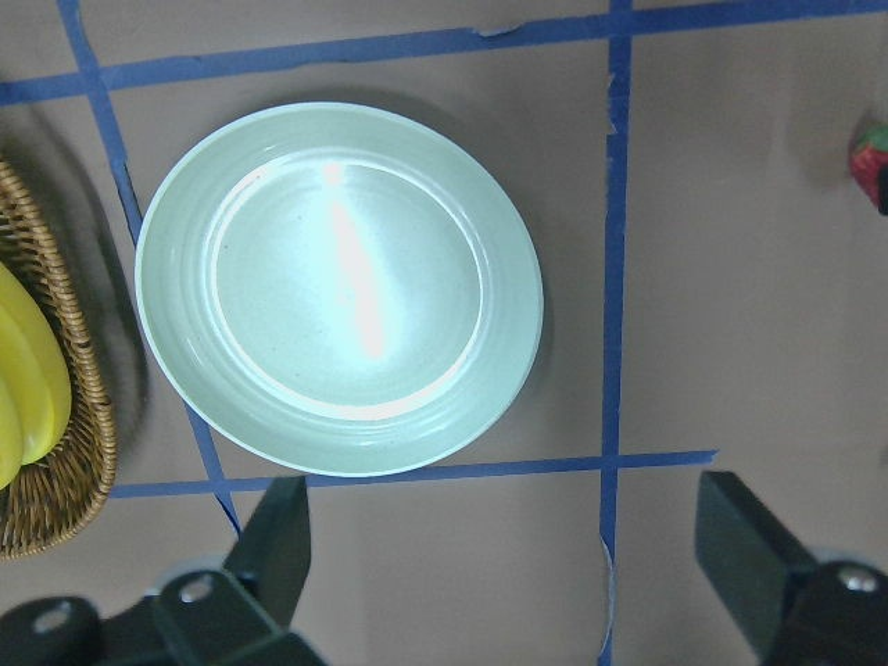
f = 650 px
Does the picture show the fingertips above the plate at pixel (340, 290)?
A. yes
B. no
B
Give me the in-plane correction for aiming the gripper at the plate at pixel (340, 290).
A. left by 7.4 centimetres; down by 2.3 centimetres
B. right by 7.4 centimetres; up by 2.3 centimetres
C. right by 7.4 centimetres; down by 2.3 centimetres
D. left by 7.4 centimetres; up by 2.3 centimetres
D
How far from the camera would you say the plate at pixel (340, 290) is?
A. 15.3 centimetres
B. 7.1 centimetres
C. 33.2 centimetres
C
